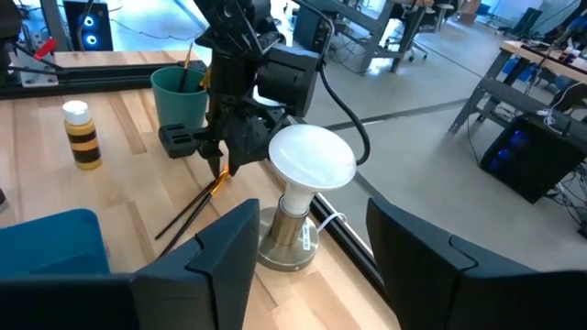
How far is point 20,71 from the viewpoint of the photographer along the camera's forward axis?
1.687ft

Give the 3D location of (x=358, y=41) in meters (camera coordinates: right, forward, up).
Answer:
(0.761, 3.380, 1.378)

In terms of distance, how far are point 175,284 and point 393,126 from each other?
9.027 feet

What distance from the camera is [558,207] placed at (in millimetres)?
2203

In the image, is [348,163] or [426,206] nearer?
[348,163]

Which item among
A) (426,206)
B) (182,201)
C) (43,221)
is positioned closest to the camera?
(43,221)

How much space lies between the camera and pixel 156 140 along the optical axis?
20.32 inches

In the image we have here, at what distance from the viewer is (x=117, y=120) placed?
1.753ft

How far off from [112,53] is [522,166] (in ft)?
8.424

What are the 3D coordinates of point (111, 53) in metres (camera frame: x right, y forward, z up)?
(-0.425, 0.697, 0.258)

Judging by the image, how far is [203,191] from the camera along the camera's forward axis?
0.455 metres

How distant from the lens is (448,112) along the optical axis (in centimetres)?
309.7

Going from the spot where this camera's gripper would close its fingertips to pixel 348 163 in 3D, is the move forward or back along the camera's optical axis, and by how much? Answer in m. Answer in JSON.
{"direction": "forward", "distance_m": 0.197}

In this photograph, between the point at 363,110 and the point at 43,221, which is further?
the point at 363,110

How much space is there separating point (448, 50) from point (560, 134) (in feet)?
10.885

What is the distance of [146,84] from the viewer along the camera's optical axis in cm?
63.1

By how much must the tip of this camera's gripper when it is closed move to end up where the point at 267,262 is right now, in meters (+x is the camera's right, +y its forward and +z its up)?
(-0.041, 0.271, -0.109)

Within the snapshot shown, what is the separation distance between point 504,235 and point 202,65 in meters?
2.033

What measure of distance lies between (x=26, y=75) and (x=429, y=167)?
2.306m

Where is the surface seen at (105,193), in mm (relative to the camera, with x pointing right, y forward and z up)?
(-259, 411, -43)

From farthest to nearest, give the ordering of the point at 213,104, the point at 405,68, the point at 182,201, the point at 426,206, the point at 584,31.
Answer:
1. the point at 405,68
2. the point at 584,31
3. the point at 426,206
4. the point at 182,201
5. the point at 213,104

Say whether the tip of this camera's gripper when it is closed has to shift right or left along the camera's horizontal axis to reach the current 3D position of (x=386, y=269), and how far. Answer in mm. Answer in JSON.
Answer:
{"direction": "right", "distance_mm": 19}

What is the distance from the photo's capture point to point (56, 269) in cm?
32.1

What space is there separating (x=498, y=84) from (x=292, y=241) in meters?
2.643

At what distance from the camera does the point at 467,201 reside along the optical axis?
2.030m

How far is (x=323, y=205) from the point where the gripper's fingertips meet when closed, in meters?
0.366

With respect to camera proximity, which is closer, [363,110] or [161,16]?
[363,110]
